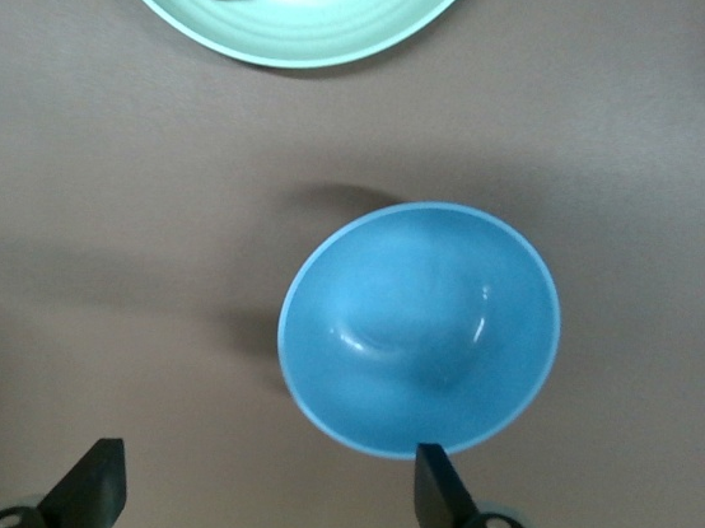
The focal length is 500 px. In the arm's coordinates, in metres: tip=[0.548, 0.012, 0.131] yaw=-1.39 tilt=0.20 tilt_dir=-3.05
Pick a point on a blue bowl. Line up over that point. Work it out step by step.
Blue bowl: pixel (420, 322)
Spot straight below the gripper: (283, 364)
Offset right in the image ≈ 0.078 m
Offset up in the image ≈ 0.001 m
Image right, in the arm's axes = (cos(yaw), sin(yaw)) = (cos(-1.39), sin(-1.39)) = (0.180, -0.984)
Image up, in the arm's axes = (-sin(yaw), cos(yaw)) = (0.984, 0.180)
Move = offset right × image right + offset up × image up = 0.078 × (0.180, -0.984) + 0.001 × (0.984, 0.180) = (0.015, -0.077) m
New position = tip + move = (0.548, 0.012) + (0.015, -0.077) = (0.563, -0.065) m
Distance to move = √(0.015² + (-0.077)²) = 0.078 m
Already lined up (within 0.02 m)? 0.078 ≥ 0.02, so no
